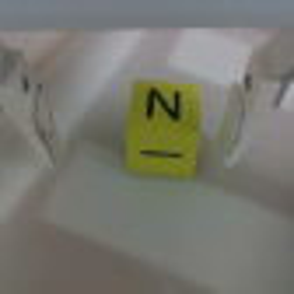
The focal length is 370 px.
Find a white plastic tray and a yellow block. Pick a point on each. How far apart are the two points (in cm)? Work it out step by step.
White plastic tray: pixel (71, 218), depth ≈ 16.9 cm
Yellow block: pixel (166, 127), depth ≈ 16.2 cm
Gap across the image ≈ 6.0 cm
Depth gap = 16.9 - 16.2 = 0.7 cm
Distance = sqrt(gap across the image^2 + depth gap^2) = sqrt(6.0^2 + 0.7^2) = 6.0 cm
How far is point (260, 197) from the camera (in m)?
0.181
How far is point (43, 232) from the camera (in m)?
0.164
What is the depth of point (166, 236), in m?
0.167
